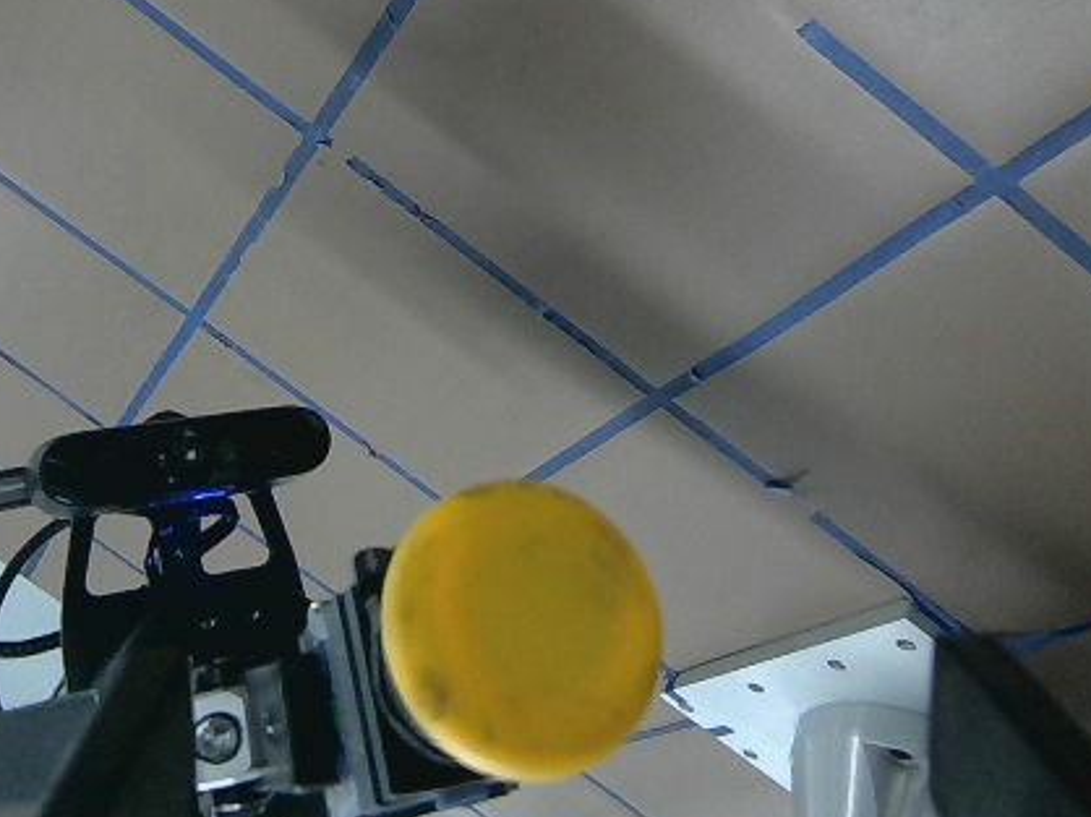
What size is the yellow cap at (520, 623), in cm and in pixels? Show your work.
True size ~ 3.9 cm
Edge pixels: (520, 484), (520, 779)
Size in pixels = 779 - 484 = 295 px
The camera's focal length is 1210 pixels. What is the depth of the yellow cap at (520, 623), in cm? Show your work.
Distance from the camera = focal length * true size / size in pixels = 1210 * 3.9 / 295 = 16.0 cm
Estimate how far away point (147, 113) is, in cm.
71.0
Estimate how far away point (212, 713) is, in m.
0.26
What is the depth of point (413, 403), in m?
0.80
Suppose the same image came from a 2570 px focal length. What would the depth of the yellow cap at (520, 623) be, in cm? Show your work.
Distance from the camera = focal length * true size / size in pixels = 2570 * 3.9 / 295 = 34.0 cm
